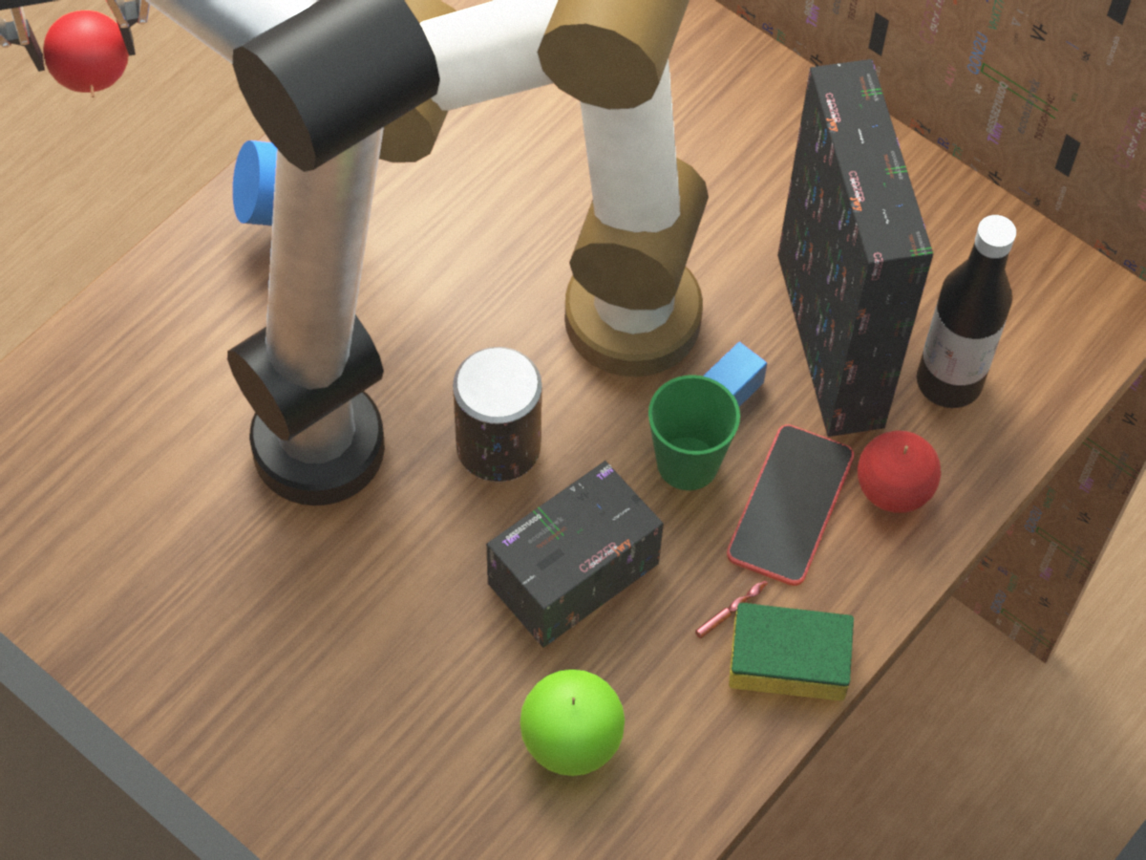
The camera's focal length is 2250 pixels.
> If you measured straight from the bottle near column 968, row 319 to the box near column 852, row 247 with a ruler, what would you get in m?
0.15 m
> Estimate, in the real 3D scene, the distance from the point at column 963, row 384 to the can near column 498, row 414. Answer in m.
0.41 m
> depth of the can near column 498, row 414
Answer in m.
1.86 m
> Tell me the distance from the camera to the box near column 852, row 247. Answer in m.
1.79 m
> Are the camera and the bottle near column 968, row 319 separated by more than 3 m? Answer yes or no.
No
> Is the point at column 491, row 27 less than 0.9 m out from the lens? Answer yes or no.
No
